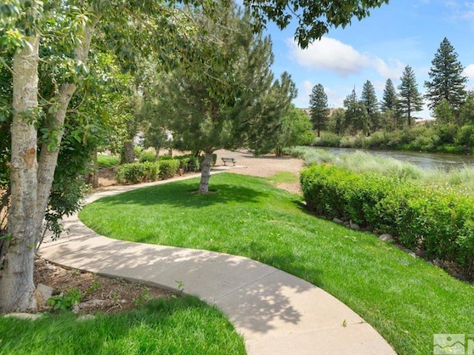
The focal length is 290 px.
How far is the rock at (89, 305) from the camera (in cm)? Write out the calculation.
Endpoints: (72, 309), (105, 302)
Actual size: about 34.3 cm
Size in the image = sqrt((105 - 72)^2 + (309 - 302)^2) = 34 px
Depth = focal length * actual size / size in the image = 290 * 34.3 / 34 = 292.6 cm
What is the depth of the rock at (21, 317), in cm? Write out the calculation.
Endpoints: (3, 315), (42, 317)
Actual size: about 30.9 cm
Size in the image = sqrt((42 - 3)^2 + (317 - 315)^2) = 39 px
Depth = focal length * actual size / size in the image = 290 * 30.9 / 39 = 229.8 cm
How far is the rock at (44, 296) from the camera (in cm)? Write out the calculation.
Endpoints: (42, 283), (42, 305)
Actual size: about 22.7 cm
Size in the image = 305 - 283 = 22 px
Depth = focal length * actual size / size in the image = 290 * 22.7 / 22 = 299.2 cm
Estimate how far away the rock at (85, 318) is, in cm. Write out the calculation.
Endpoints: (76, 319), (95, 316)
Actual size: about 16.4 cm
Size in the image = sqrt((95 - 76)^2 + (319 - 316)^2) = 19 px
Depth = focal length * actual size / size in the image = 290 * 16.4 / 19 = 250.3 cm
